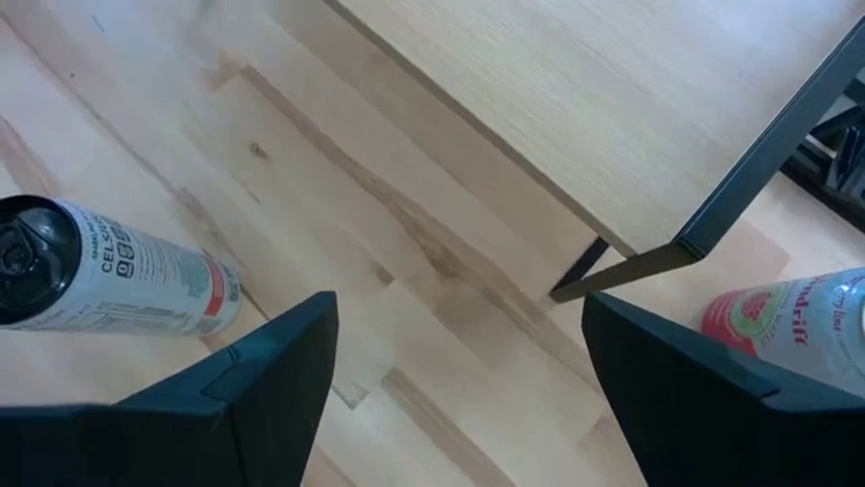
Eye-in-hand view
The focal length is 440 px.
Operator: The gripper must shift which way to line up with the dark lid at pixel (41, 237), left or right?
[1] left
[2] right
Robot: 1
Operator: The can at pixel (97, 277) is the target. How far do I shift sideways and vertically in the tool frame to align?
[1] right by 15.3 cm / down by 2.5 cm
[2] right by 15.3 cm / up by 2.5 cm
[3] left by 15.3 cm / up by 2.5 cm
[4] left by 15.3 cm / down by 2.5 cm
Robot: 4
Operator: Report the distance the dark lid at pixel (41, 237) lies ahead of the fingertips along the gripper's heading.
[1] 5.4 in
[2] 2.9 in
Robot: 2
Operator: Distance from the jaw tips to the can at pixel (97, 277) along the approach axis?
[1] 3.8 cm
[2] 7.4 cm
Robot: 2
